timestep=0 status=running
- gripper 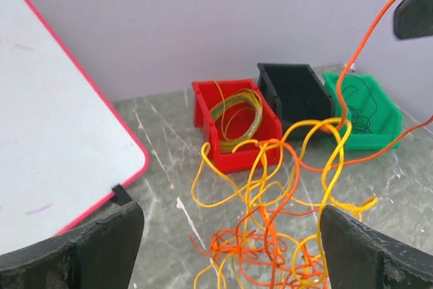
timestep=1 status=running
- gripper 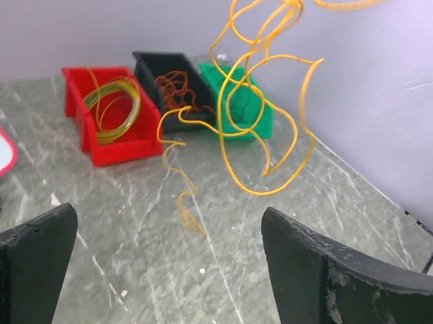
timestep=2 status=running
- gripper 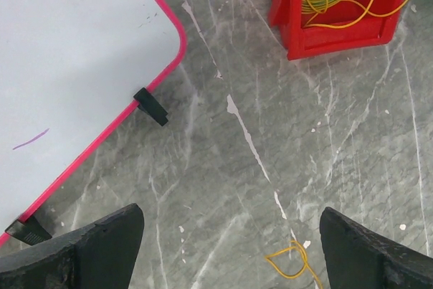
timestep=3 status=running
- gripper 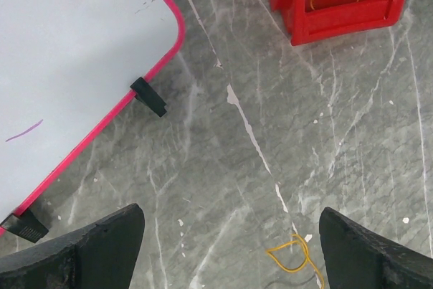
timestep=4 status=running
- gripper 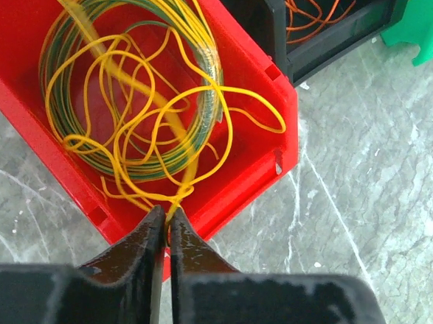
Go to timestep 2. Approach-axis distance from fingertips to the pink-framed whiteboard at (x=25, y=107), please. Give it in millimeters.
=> 103
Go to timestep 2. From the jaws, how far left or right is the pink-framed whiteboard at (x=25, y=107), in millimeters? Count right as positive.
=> -160
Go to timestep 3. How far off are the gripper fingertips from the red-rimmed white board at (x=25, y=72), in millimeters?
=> 188
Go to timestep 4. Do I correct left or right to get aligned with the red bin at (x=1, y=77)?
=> left
